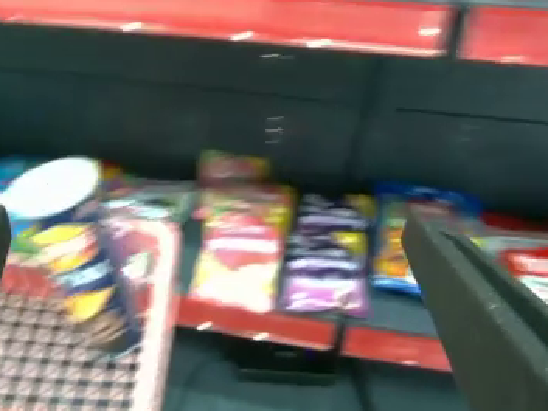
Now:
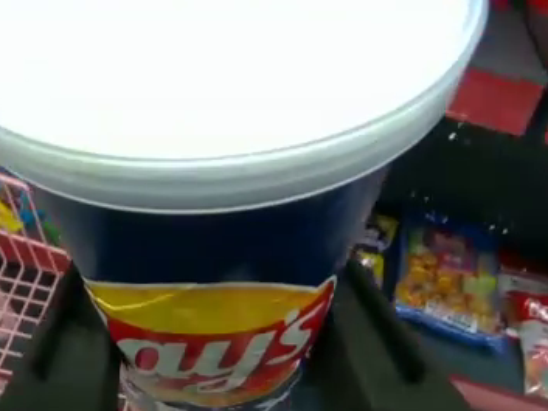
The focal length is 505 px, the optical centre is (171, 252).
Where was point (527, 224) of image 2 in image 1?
[507, 182]
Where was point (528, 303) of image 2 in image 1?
[519, 258]
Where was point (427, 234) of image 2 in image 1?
[404, 207]
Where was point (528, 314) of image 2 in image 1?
[520, 269]
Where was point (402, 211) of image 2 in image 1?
[376, 187]
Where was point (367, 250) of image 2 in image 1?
[343, 228]
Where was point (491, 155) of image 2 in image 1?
[453, 116]
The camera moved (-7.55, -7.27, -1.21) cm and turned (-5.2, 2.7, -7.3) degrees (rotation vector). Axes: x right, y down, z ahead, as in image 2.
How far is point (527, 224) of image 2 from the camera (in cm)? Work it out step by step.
In image 1: (507, 182)
Lens distortion: small
With the camera's turn undone = (507, 182) rotated by (5.2, -2.7, 7.3) degrees = (487, 179)
Disparity in y = 179 − 224 = -45 px
Pixels from centre = 179 − 252 = -73 px
Depth = (focal length × move down − pixels from centre × move ahead) / disparity = (505 × (-7.27) − (-73) × (-1.21)) / (-45) = (-3671.35 − 88.33) / (-45) = -3759.68 / (-45) = 83.5 cm
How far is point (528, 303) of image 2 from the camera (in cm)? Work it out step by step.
In image 1: (519, 258)
Lens distortion: small
With the camera's turn undone = (519, 258) rotated by (5.2, -2.7, 7.3) degrees = (484, 254)
Disparity in y = 254 − 303 = -49 px
Pixels from centre = 254 − 252 = 2 px
Depth = (focal length × move down − pixels from centre × move ahead) / disparity = (505 × (-7.27) − 2 × (-1.21)) / (-49) = (-3671.35 − (-2.42)) / (-49) = -3668.93 / (-49) = 74.9 cm
